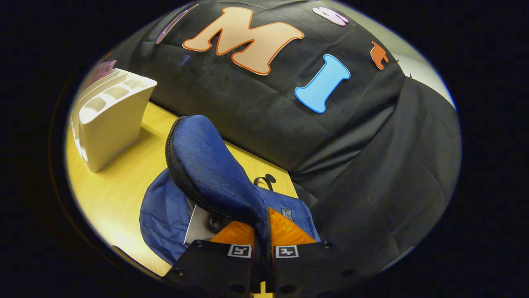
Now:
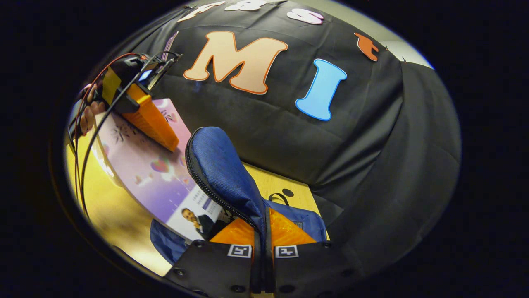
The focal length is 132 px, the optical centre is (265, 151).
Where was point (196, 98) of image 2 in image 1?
[189, 68]
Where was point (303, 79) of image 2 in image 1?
[309, 70]
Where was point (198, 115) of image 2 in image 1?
[187, 86]
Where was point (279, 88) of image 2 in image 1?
[282, 73]
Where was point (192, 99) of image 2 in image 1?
[184, 69]
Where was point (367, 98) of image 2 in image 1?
[361, 101]
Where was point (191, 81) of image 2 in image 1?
[189, 51]
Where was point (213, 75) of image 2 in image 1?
[216, 47]
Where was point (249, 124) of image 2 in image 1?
[242, 104]
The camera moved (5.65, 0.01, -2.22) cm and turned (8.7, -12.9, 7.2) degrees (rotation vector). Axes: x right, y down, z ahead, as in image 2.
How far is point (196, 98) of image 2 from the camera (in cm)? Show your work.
Same point in image 1: (189, 68)
Lens distortion: too large to triangulate
Depth by eye ≈ 43.4 cm
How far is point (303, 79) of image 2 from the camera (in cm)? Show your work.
Same point in image 1: (309, 70)
Lens distortion: too large to triangulate
Depth by eye ≈ 37.1 cm
